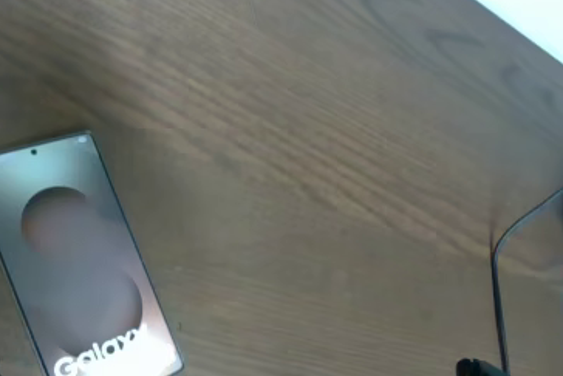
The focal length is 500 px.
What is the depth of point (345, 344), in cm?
39.7
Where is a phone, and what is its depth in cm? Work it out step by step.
Pixel: (47, 200)
Edge pixels: (16, 298), (137, 251)
Size in the image = sqrt((137 - 16)^2 + (298 - 251)^2) = 130 px
Physical size ≈ 7.4 cm
Depth = focal length * physical size / size in the image = 500 * 7.4 / 130 = 28.5 cm
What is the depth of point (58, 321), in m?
0.29
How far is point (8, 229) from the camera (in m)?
0.28
